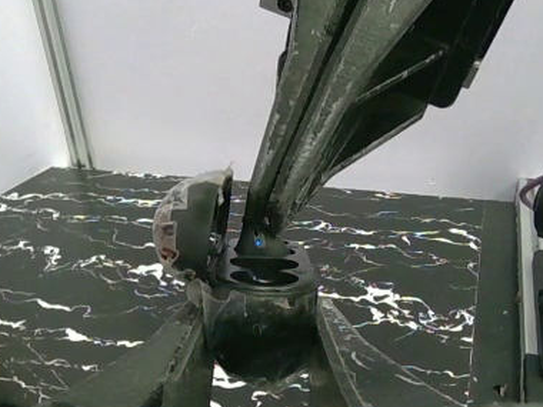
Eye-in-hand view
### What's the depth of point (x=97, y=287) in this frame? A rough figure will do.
Roughly 60 centimeters.

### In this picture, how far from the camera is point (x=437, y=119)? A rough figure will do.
79 centimeters.

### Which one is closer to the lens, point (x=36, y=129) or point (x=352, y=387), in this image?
The nearer one is point (x=352, y=387).

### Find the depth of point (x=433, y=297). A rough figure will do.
Maybe 54 centimeters.

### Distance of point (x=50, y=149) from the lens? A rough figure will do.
The camera is 97 centimeters from point (x=50, y=149).

